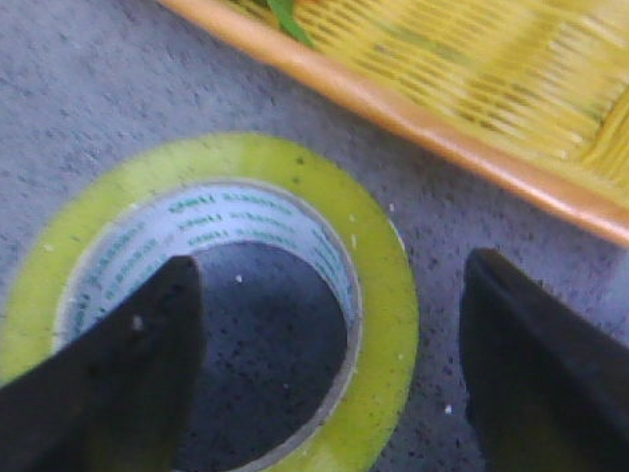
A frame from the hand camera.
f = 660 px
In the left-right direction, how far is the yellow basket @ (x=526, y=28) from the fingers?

8.4 centimetres right.

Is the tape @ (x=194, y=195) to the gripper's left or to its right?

The answer is left.

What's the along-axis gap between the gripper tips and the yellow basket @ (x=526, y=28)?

Roughly 16.9 centimetres.

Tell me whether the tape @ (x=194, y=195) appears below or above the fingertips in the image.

The tape @ (x=194, y=195) appears above the fingertips in the image.

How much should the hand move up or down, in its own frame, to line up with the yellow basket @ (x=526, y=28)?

Go 2.1 centimetres up.

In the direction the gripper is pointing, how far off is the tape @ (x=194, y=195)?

Approx. 8.1 centimetres.

